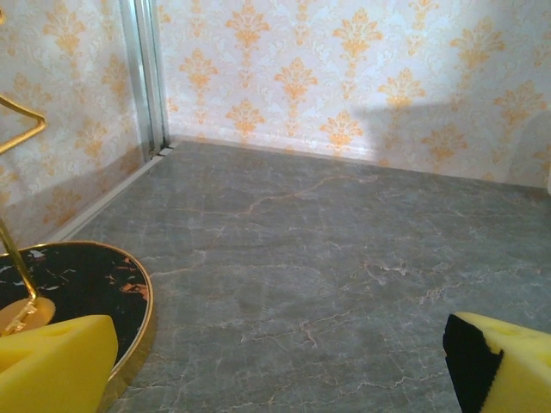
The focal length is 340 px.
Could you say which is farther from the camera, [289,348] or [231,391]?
[289,348]

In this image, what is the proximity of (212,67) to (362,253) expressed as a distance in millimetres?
341

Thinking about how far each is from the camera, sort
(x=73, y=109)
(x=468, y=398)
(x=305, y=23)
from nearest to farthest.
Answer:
(x=468, y=398) → (x=73, y=109) → (x=305, y=23)

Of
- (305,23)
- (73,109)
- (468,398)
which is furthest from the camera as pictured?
(305,23)

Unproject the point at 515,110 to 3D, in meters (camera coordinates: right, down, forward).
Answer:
(0.309, -0.123, 0.425)

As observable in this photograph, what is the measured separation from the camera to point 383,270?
0.29 meters

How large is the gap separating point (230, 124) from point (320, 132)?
138 mm

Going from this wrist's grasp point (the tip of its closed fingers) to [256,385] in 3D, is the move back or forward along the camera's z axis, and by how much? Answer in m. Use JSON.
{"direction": "forward", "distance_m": 0.108}

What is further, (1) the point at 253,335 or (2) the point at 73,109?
(2) the point at 73,109

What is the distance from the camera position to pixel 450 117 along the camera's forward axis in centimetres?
44.6

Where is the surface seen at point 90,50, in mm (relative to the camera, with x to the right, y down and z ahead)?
(-216, -188, 401)

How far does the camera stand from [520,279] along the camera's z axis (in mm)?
291

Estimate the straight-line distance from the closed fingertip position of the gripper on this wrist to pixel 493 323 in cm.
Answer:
5.4

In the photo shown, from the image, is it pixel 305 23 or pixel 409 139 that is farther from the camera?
pixel 409 139

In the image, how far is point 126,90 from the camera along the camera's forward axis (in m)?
0.47

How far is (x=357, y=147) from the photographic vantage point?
492mm

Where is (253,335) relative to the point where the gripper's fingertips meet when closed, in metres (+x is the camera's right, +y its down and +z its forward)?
(-0.013, 0.053, 0.136)

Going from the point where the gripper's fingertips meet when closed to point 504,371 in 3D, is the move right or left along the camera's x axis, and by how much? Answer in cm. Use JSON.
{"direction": "right", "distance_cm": 4.6}

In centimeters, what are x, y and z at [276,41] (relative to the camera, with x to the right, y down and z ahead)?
(0.7, -22.0, 44.7)

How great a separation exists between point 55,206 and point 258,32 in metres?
0.33

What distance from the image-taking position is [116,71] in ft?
1.48

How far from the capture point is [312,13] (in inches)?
16.58

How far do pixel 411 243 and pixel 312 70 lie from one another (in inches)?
10.46

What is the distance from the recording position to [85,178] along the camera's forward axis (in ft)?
1.39

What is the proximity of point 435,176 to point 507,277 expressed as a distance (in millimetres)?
193

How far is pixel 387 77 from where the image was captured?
439 millimetres

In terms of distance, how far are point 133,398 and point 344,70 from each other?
0.42m
